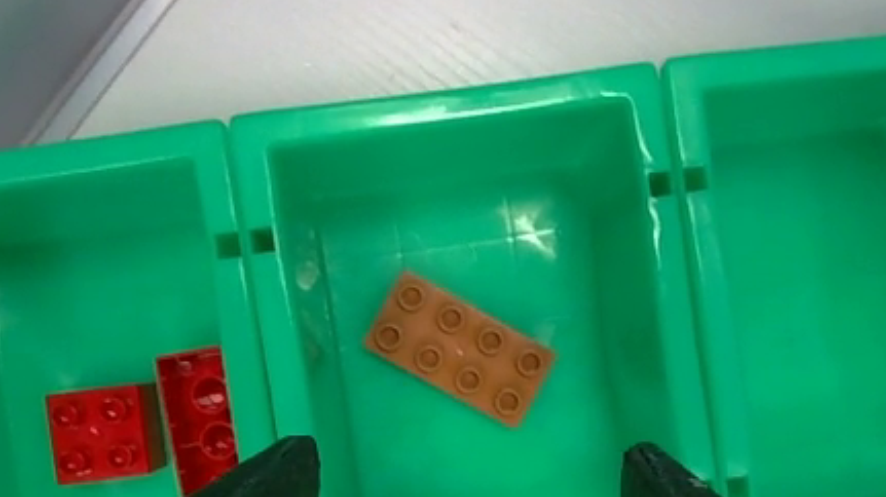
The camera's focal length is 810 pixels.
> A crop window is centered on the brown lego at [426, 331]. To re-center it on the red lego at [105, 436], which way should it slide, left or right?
Left
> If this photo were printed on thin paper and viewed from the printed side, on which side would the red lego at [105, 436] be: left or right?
Left
